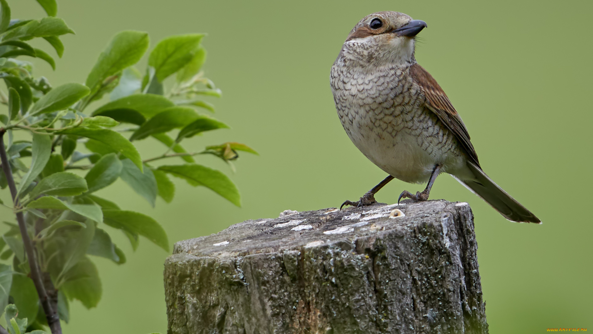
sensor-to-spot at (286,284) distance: 0.316 m
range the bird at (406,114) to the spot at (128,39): 0.176 m
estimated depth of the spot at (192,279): 0.327 m
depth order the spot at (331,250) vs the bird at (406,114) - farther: the bird at (406,114)
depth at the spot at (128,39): 0.402 m
